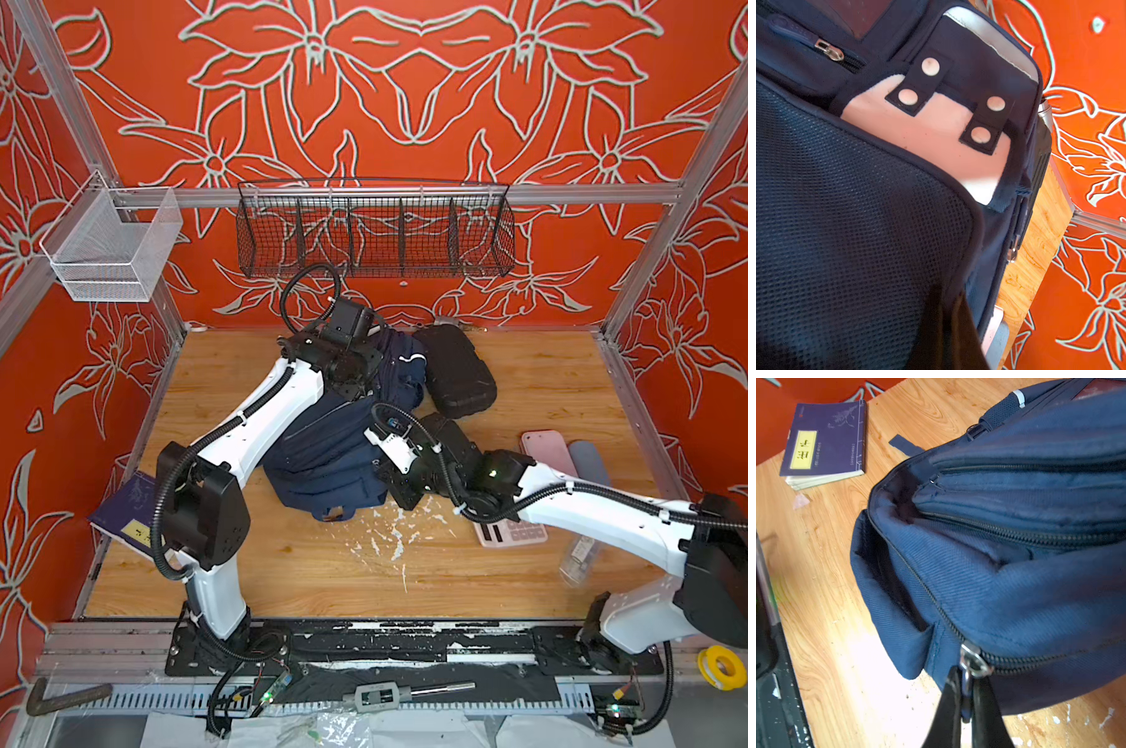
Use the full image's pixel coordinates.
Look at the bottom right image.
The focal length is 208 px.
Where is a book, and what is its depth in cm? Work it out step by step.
Location: (825, 439)
Opposite edges: (786, 447), (865, 443)
Size in the image = √((865 - 786)² + (447 - 443)²) = 79 px
Physical size ≈ 13.9 cm
Distance = focal length · physical size / size in the image = 208 · 13.9 / 79 = 36.6 cm
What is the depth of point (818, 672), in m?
0.26
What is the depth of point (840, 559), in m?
0.31
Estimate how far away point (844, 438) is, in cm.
39.4
